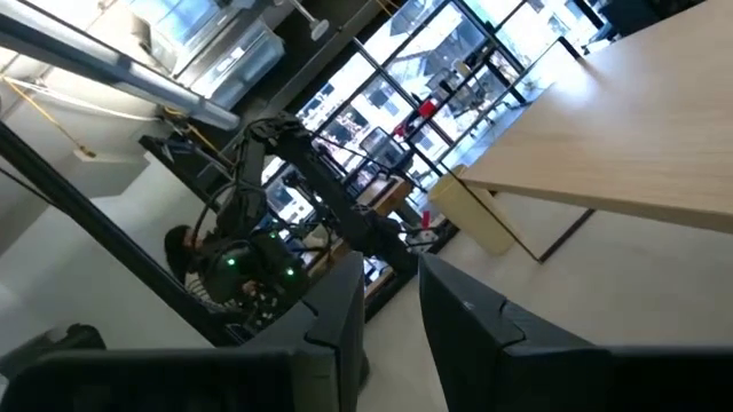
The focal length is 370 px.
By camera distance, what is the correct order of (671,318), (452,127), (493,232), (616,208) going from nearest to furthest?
(616,208) → (671,318) → (493,232) → (452,127)

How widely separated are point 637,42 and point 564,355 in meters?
0.38

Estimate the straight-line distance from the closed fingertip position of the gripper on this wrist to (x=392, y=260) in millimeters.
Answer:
646

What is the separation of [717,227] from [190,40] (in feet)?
11.98

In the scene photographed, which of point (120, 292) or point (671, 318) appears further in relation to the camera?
point (120, 292)

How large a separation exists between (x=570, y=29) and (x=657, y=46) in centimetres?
463.6

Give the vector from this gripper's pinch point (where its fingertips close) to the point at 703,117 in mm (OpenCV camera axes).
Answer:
(152, -60, 66)

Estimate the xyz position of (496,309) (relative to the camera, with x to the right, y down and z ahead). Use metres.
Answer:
(0.026, 0.020, 0.072)

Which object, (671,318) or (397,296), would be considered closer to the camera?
(671,318)

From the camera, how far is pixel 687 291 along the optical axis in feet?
0.93

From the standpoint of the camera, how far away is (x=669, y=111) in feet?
0.66

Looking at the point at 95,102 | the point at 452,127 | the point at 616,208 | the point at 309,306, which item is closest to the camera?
the point at 309,306

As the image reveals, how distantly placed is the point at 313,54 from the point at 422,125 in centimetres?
155.4

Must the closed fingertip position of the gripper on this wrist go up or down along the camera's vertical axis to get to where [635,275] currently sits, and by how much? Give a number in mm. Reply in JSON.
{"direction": "down", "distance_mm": 44}

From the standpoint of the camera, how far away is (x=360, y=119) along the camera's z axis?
14.919 feet

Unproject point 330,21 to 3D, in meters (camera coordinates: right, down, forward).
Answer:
(-0.379, -2.167, 4.371)

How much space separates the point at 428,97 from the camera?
4.42 m

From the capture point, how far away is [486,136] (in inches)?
174.71

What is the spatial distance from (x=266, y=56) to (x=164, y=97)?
5.842ft

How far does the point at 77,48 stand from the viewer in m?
1.85

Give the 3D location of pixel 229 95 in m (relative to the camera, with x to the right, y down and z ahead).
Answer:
(-1.534, -1.266, 4.290)

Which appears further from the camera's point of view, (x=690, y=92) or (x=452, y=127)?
(x=452, y=127)

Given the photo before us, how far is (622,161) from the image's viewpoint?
0.20 m

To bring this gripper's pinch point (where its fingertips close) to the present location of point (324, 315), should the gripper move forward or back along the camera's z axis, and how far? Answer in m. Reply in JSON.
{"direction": "back", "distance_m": 0.041}

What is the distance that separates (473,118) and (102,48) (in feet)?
11.93

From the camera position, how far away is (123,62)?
2169mm

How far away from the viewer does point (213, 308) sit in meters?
0.73
